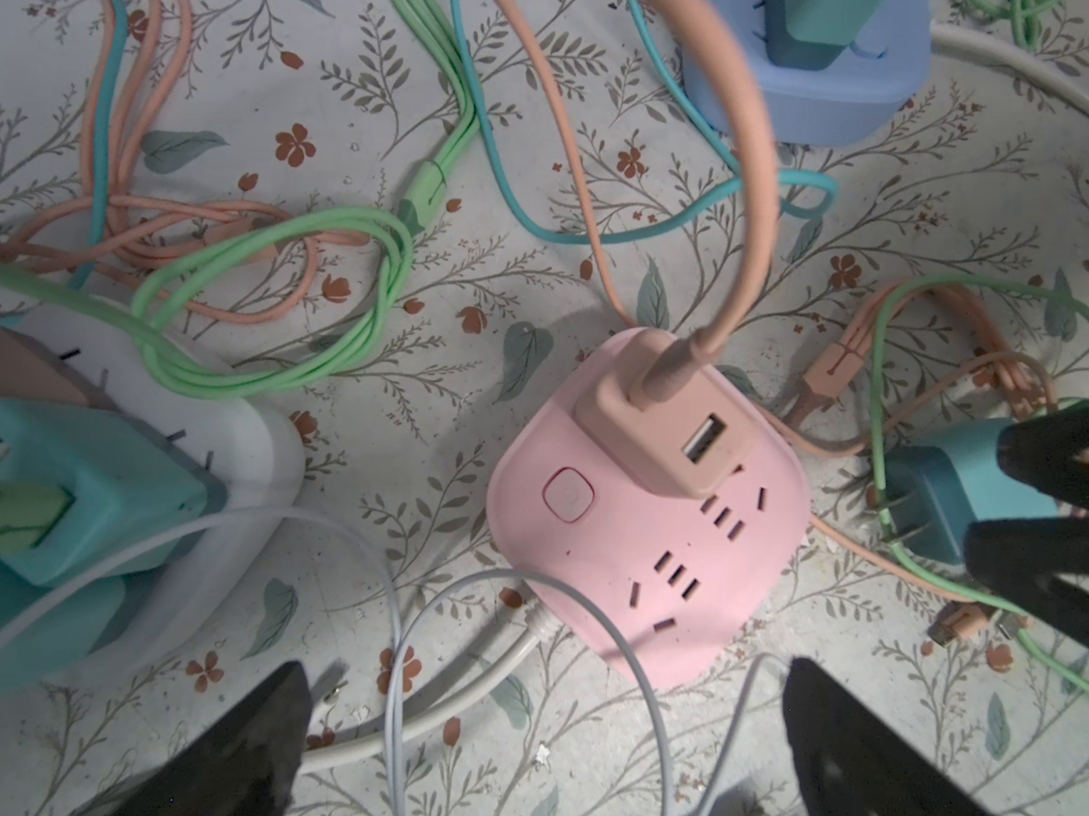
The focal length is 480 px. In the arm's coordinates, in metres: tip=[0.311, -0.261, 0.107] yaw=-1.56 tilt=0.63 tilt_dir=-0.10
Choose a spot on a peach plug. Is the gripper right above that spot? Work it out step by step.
Peach plug: pixel (667, 424)
Going straight down, the gripper lands at: (522, 596)
Gap right in the image ≈ 0.034 m
Gap up in the image ≈ 0.052 m
Image right, in the arm's axes = (cos(yaw), sin(yaw)) = (cos(-1.56), sin(-1.56)) = (0.011, -1.000)
Image up, in the arm's axes = (-sin(yaw), cos(yaw)) = (1.000, 0.011)
Move = gap right * image right + gap up * image up = 0.034 * (0.011, -1.000) + 0.052 * (1.000, 0.011) = (0.052, -0.033) m
New position = tip + move = (0.311, -0.261) + (0.052, -0.033) = (0.363, -0.294) m
Distance to move = sqrt(0.052^2 + (-0.033)^2) = 0.062 m
Lined up (within 0.02 m)? 0.062 >= 0.02, so no
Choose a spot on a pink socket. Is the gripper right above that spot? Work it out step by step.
Pink socket: pixel (645, 572)
Going straight down, the gripper lands at: (522, 596)
Gap right in the image ≈ 0.040 m
Gap up in the image ≈ 0.012 m
Image right, in the arm's axes = (cos(yaw), sin(yaw)) = (cos(-1.56), sin(-1.56)) = (0.011, -1.000)
Image up, in the arm's axes = (-sin(yaw), cos(yaw)) = (1.000, 0.011)
Move = gap right * image right + gap up * image up = 0.040 * (0.011, -1.000) + 0.012 * (1.000, 0.011) = (0.012, -0.040) m
New position = tip + move = (0.311, -0.261) + (0.012, -0.040) = (0.323, -0.301) m
Distance to move = sqrt(0.012^2 + (-0.040)^2) = 0.042 m
Lined up (within 0.02 m)? 0.042 >= 0.02, so no
